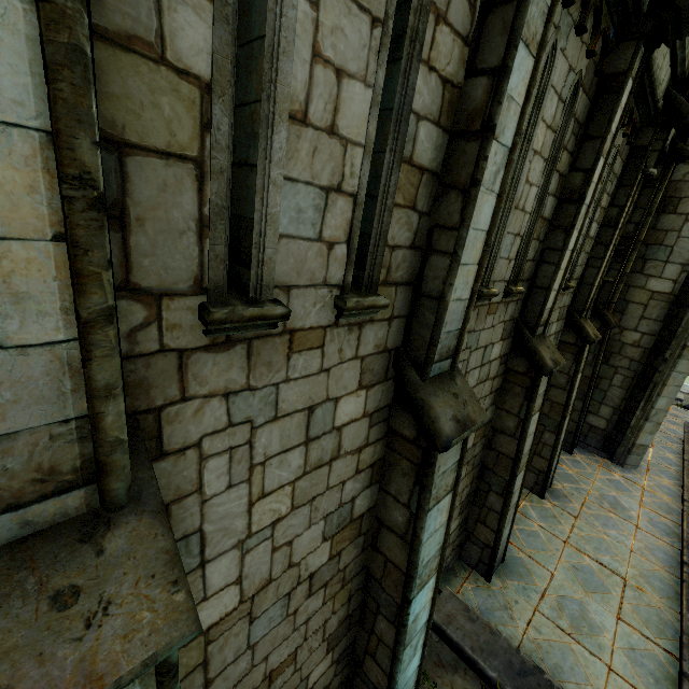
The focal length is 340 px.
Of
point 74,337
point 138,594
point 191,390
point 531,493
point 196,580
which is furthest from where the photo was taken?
point 531,493

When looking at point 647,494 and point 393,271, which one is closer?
point 393,271

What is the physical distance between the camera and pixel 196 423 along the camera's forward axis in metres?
1.93

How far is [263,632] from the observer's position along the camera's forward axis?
2912mm

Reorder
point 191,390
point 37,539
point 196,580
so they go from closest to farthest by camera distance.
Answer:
1. point 37,539
2. point 191,390
3. point 196,580

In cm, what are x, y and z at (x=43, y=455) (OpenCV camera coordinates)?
(-106, 39, 121)

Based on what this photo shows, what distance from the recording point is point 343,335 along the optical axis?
102 inches

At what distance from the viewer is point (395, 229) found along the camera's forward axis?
8.54ft

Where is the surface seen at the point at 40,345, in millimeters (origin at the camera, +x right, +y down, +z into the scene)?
(-972, 2, 1101)

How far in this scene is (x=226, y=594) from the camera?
2.47 metres

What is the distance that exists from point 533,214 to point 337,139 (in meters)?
3.69

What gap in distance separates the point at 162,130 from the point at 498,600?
8067mm

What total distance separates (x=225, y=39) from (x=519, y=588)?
8614 millimetres

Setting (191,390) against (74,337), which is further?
(191,390)

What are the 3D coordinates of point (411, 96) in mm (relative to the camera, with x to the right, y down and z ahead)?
(437, -1612, 2238)

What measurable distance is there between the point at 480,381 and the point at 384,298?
10.1 feet

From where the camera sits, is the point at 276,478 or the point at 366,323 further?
the point at 366,323

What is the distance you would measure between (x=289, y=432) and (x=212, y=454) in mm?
572

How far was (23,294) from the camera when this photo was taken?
40.6 inches

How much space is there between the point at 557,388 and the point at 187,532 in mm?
8720

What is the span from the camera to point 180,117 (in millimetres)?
1401

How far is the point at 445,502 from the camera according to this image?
146 inches

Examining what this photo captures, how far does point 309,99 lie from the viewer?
1.76 m
